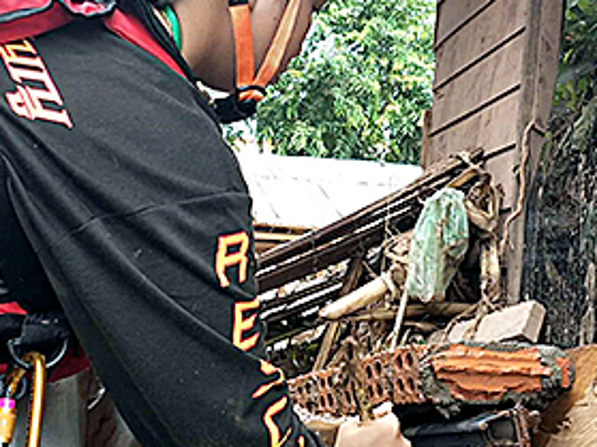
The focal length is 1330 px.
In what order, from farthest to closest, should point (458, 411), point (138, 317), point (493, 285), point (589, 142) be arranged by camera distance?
1. point (493, 285)
2. point (589, 142)
3. point (458, 411)
4. point (138, 317)

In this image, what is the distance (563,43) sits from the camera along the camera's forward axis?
5400mm

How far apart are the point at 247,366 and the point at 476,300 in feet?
13.7

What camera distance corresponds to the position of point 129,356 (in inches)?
75.9

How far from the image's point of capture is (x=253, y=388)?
2.02 m

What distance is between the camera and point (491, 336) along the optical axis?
12.7 feet

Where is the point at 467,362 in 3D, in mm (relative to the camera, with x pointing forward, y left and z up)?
(2550, -325, -266)

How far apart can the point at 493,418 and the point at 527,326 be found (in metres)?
1.30

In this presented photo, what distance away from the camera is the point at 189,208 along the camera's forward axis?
1.96 meters

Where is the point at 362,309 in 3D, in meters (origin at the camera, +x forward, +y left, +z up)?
(6.63, -0.32, -0.43)

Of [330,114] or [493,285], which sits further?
[330,114]

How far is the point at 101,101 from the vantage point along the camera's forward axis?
197 cm

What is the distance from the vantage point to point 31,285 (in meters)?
2.05

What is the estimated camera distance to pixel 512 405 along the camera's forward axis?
2610 millimetres

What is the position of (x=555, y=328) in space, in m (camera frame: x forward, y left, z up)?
(5.03, -0.97, -0.40)

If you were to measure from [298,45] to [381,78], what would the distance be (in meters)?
21.7

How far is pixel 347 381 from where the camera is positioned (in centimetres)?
331

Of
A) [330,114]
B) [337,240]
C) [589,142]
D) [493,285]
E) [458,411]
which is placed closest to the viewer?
[458,411]

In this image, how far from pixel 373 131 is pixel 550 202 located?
60.7 ft

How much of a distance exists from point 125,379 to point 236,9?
2.47 feet

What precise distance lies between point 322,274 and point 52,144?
21.6 feet

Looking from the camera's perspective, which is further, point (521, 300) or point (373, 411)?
point (521, 300)
